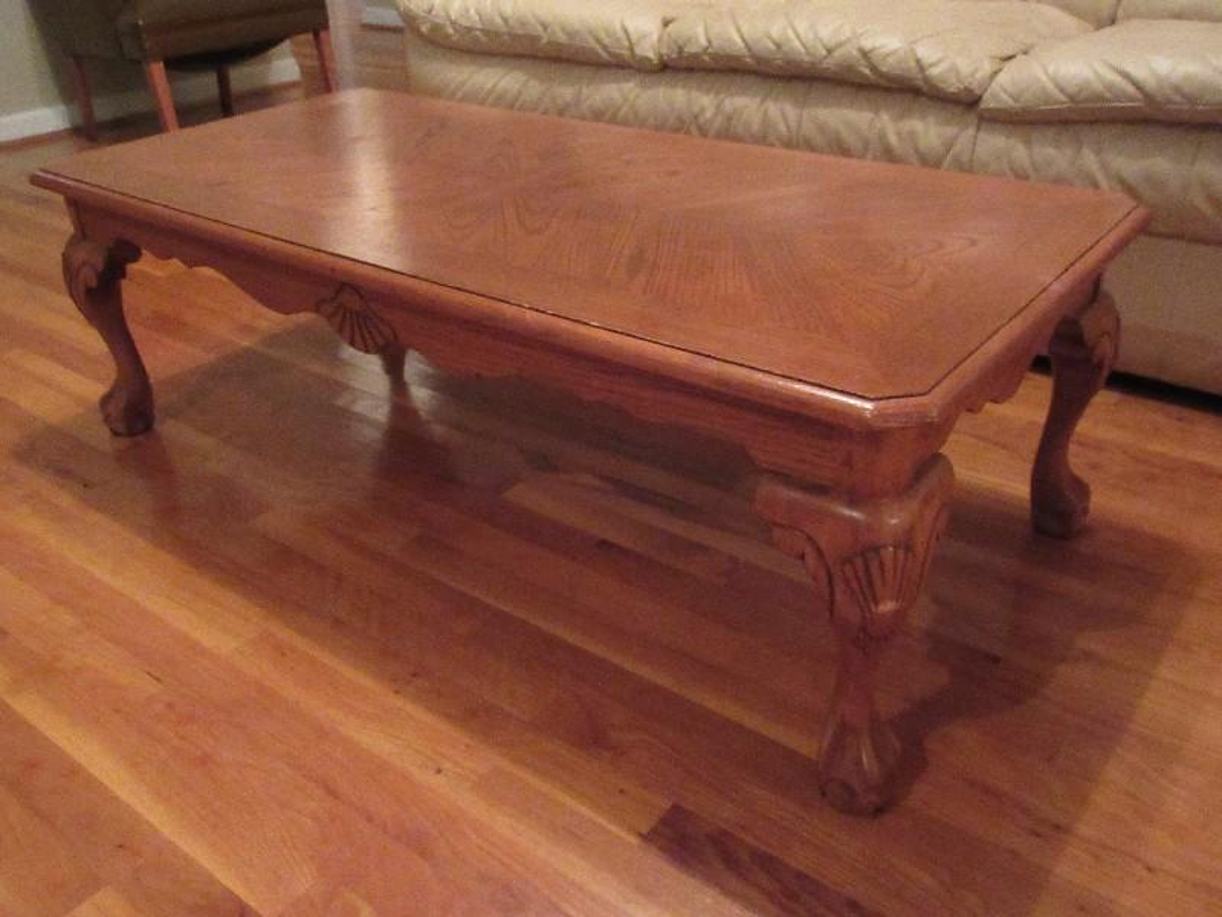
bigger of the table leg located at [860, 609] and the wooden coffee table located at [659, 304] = wooden coffee table
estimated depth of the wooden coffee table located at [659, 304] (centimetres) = 167
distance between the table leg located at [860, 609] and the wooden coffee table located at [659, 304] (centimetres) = 38
